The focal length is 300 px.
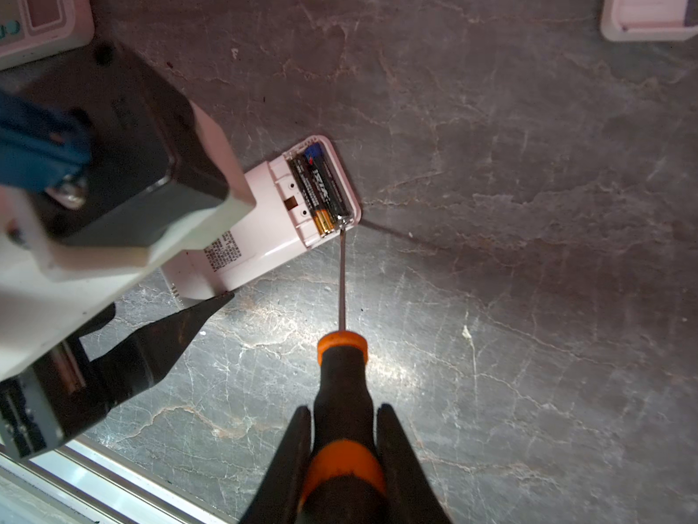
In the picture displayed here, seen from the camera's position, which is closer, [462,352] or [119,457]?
[462,352]

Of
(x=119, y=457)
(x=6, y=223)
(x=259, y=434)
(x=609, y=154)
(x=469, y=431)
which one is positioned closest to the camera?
(x=6, y=223)

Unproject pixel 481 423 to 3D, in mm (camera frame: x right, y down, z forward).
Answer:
(79, 90, 184)

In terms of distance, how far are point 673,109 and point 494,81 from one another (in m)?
0.08

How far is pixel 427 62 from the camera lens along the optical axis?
16.1 cm

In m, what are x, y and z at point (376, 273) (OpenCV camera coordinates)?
(0.016, 0.006, 0.181)

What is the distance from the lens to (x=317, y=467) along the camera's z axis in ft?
0.23

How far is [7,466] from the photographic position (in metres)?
0.25

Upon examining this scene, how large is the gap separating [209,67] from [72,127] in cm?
15.6

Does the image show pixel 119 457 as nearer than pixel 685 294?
No

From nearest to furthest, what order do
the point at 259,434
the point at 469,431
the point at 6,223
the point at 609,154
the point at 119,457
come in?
the point at 6,223 < the point at 609,154 < the point at 469,431 < the point at 259,434 < the point at 119,457

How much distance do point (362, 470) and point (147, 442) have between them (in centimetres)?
23.5

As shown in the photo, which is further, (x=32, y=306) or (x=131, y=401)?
(x=131, y=401)

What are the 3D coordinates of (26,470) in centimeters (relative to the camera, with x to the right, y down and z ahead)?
(-27.3, 16.5, 24.5)

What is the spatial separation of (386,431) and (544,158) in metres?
0.16

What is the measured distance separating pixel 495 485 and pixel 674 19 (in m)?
0.25

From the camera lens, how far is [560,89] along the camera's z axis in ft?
0.51

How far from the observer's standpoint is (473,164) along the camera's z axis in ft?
0.54

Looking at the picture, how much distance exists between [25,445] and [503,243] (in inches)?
8.92

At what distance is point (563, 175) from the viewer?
16.0 centimetres

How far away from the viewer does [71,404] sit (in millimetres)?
97

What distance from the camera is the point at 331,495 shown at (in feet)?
0.21

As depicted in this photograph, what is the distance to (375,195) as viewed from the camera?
0.573ft
